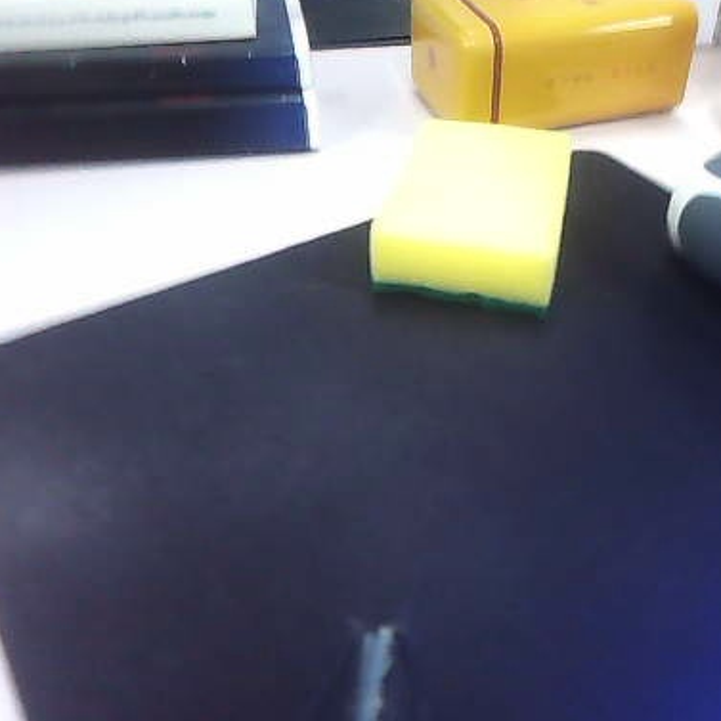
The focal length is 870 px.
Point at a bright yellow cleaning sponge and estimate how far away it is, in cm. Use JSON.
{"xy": [467, 226], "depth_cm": 33.0}
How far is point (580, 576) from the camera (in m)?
0.245
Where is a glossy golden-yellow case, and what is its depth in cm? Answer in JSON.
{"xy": [586, 44], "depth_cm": 44.3}
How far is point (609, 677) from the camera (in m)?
0.222
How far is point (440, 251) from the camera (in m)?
0.325
